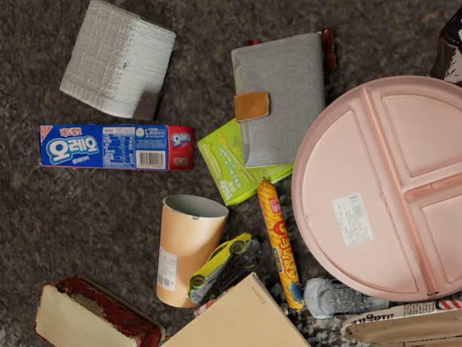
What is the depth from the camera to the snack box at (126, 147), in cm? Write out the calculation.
Edge pixels: (39, 147), (194, 147)
Actual size parallel to the image plane ≈ 19.6 cm
Size in the image = 194 - 39 = 155 px
Focal length ≈ 620 px
Depth = focal length · actual size / size in the image = 620 · 19.6 / 155 = 78.4 cm
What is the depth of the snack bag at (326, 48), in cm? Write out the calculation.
Edge pixels: (247, 45), (334, 31)
Actual size parallel to the image plane ≈ 9.6 cm
Size in the image = √((334 - 247)² + (45 - 31)²) = 88 px
Depth = focal length · actual size / size in the image = 620 · 9.6 / 88 = 67.6 cm
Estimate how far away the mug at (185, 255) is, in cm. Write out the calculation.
Edge pixels: (196, 195), (184, 308)
Actual size parallel to the image plane ≈ 13.7 cm
Size in the image = √((196 - 184)² + (308 - 195)²) = 114 px
Depth = focal length · actual size / size in the image = 620 · 13.7 / 114 = 74.5 cm
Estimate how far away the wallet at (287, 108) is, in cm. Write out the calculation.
Edge pixels: (278, 39), (278, 165)
Actual size parallel to the image plane ≈ 13.3 cm
Size in the image = 165 - 39 = 126 px
Depth = focal length · actual size / size in the image = 620 · 13.3 / 126 = 65.4 cm
